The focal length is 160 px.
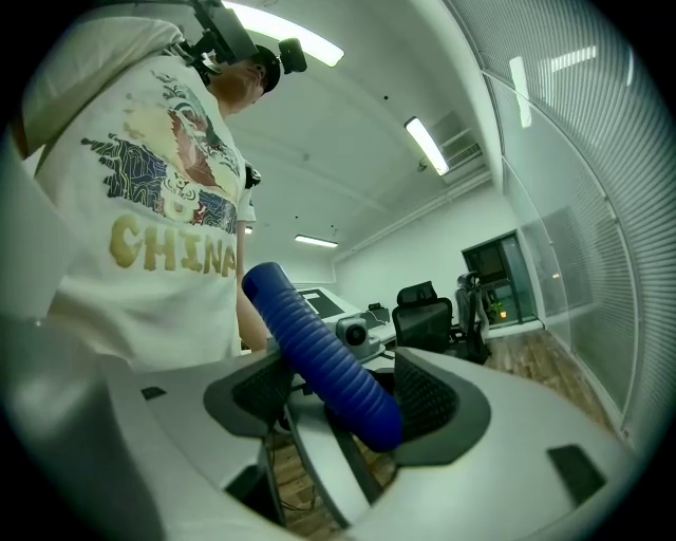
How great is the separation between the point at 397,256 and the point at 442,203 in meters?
1.770

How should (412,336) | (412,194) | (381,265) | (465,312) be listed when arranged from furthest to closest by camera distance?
(381,265)
(412,194)
(465,312)
(412,336)

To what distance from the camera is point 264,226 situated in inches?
162.57

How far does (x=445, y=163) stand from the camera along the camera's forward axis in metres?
2.035

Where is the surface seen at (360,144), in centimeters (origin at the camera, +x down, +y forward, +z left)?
(-228.4, 245.4, -36.2)

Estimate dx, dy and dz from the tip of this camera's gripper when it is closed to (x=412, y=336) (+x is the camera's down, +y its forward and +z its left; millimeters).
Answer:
(516, 1115, -612)

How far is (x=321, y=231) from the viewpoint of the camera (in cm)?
487.6

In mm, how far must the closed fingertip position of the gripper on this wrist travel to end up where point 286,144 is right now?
3192

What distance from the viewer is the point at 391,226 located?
4240 mm

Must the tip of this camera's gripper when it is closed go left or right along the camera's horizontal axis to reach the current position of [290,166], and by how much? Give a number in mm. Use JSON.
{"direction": "left", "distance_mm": 944}

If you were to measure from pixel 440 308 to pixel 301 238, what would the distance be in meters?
3.576

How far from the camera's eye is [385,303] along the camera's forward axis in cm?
445.3

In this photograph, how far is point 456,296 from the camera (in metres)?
2.007

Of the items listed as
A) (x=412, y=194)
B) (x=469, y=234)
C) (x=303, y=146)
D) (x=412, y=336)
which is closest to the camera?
(x=412, y=336)

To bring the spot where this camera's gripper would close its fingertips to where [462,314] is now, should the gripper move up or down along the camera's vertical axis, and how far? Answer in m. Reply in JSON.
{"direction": "down", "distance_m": 0.592}

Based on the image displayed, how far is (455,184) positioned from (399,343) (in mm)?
3604

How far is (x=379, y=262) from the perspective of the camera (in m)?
4.689

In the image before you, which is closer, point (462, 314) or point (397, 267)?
point (462, 314)

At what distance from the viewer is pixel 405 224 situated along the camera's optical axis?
13.101 ft

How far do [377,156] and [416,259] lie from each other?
2567mm

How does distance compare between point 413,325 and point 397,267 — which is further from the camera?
point 397,267

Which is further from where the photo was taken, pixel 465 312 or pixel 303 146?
pixel 303 146

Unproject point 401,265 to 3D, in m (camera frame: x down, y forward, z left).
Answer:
(-0.097, 4.141, -1.651)

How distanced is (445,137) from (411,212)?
1.911 m

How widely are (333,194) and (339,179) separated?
1.524 ft

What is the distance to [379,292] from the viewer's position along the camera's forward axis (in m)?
4.623

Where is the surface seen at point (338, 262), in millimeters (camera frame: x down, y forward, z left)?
(-261, 6109, 89)
